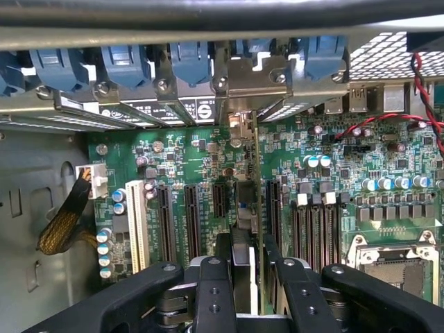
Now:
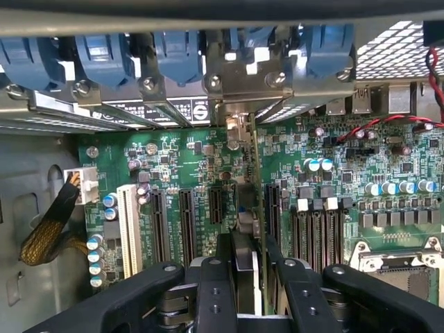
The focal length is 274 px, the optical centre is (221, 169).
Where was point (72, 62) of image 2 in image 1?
[94, 66]
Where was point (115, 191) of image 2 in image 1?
[123, 187]
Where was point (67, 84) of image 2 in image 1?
[90, 85]
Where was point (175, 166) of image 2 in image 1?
[181, 162]
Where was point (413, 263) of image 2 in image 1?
[408, 256]
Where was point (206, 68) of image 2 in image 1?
[214, 70]
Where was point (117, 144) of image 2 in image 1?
[125, 142]
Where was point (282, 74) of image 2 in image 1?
[282, 76]
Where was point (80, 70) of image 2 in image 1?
[103, 73]
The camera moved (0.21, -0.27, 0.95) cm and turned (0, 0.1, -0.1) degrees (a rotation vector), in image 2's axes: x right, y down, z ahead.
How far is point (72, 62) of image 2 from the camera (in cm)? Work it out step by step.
Match in image 1: (94, 66)
Lens distortion: small
Corrected for the turn = (94, 66) rotated by (0, -0.1, 0.1) degrees = (94, 66)
Parallax in x = 94 - 72 = 22 px
Pixels from centre = 94 - 221 = -127 px
Depth = (focal length * move right - pixels from centre * move ahead) / parallax = (274 * 0.21 - (-127) * 0.95) / 22 = (57.54 - (-120.65)) / 22 = 178.19 / 22 = 8.1 cm
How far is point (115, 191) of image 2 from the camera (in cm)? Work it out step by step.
Match in image 1: (123, 187)
Lens distortion: small
Corrected for the turn = (123, 187) rotated by (0, -0.1, 0.1) degrees = (122, 187)
Parallax in x = 122 - 115 = 7 px, too small to triangulate
Depth ~ 19.6 cm
